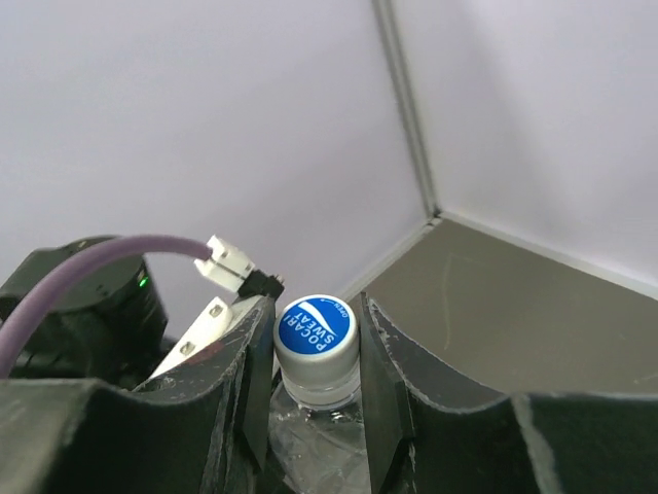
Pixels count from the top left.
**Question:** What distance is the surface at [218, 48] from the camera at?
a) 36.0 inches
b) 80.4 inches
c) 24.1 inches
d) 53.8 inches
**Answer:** c)

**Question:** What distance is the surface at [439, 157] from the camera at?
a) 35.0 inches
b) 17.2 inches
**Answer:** a)

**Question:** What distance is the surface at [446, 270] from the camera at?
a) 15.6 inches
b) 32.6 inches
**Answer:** b)

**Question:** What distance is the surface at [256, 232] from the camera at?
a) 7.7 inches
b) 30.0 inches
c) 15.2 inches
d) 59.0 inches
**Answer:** b)

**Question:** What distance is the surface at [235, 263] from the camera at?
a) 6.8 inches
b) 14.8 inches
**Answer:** a)

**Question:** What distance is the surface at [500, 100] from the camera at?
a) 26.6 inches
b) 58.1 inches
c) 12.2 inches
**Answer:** a)

